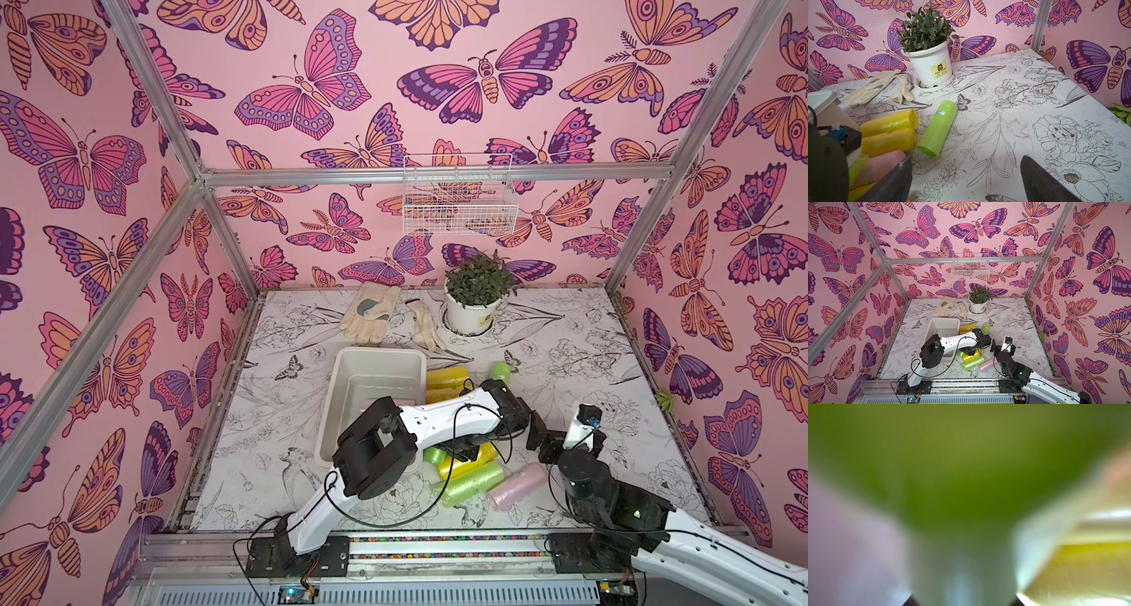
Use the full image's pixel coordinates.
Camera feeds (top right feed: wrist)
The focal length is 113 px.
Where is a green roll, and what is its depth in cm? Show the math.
Pixel: (938, 129)
Opposite edges: (929, 123), (948, 133)
Size in the image = √((948 − 929)² + (133 − 123)²) = 21 px
Actual size ≈ 4.8 cm
Depth = focal length × actual size ÷ size in the image = 113 × 4.8 ÷ 21 = 25.8 cm
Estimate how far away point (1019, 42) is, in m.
0.58
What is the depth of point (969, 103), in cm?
36.2
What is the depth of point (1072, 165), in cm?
20.8
